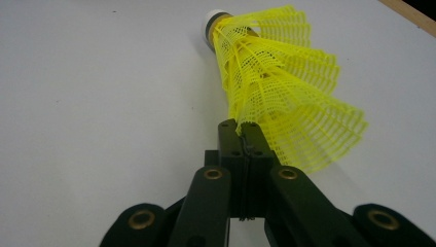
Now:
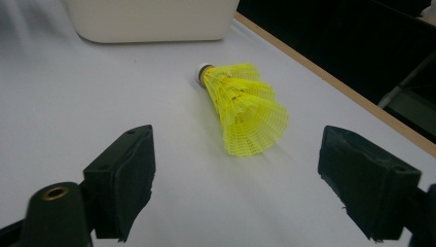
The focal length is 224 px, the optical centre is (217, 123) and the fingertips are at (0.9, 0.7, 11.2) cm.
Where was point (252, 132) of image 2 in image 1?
[289, 143]
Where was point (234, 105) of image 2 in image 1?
[250, 100]
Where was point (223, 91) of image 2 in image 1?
[237, 65]
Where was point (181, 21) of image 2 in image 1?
out of view
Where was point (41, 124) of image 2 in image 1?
out of view
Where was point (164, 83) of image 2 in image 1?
[151, 46]
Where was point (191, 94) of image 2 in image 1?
[194, 62]
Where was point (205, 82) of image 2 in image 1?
[214, 44]
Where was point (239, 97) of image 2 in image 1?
[262, 81]
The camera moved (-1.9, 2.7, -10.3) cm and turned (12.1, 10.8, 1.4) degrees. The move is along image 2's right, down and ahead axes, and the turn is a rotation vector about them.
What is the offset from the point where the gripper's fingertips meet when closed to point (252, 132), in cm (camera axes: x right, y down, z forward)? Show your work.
In image 1: (289, 143)
Lens distortion: small
Without the rotation = (289, 143) rotated by (-12.1, -10.8, -1.4) degrees = (247, 189)
Disparity in y = 189 − 132 = 57 px
Pixels from centre = 189 − 123 = 66 px
Depth = (focal length × move down − pixels from centre × move ahead) ÷ disparity = (224 × 2.7 − 66 × (-10.3)) ÷ 57 = (604.8 − (-679.8)) ÷ 57 = 1284.6 ÷ 57 = 22.5 cm
Right of the camera = (x − centre x) × depth ÷ focal length = (252 − 217) × 22.5 ÷ 224 = 3.5 cm
Down from the camera = (y − centre y) × depth ÷ focal length = (132 − 123) × 22.5 ÷ 224 = 0.9 cm
Offset = (right, down, depth) − fingertips = (3.5, 0.9, 22.5) − (0.9, 0.7, 11.2) = (2.6, 0.2, 11.3) cm
Between the fingers? no
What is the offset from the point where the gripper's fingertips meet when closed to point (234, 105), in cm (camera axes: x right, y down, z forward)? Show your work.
In image 1: (250, 100)
Lens distortion: small
Without the rotation = (250, 100) rotated by (-12.1, -10.8, -1.4) degrees = (207, 147)
Disparity in y = 147 − 105 = 42 px
Pixels from centre = 147 − 123 = 24 px
Depth = (focal length × move down − pixels from centre × move ahead) ÷ disparity = (224 × 2.7 − 24 × (-10.3)) ÷ 42 = (604.8 − (-247.2)) ÷ 42 = 852 ÷ 42 = 20.3 cm
Right of the camera = (x − centre x) × depth ÷ focal length = (234 − 217) × 20.3 ÷ 224 = 1.5 cm
Down from the camera = (y − centre y) × depth ÷ focal length = (105 − 123) × 20.3 ÷ 224 = -1.6 cm
Offset = (right, down, depth) − fingertips = (1.5, -1.6, 20.3) − (0.9, 0.7, 11.2) = (0.6, -2.3, 9.1) cm
Between the fingers? no
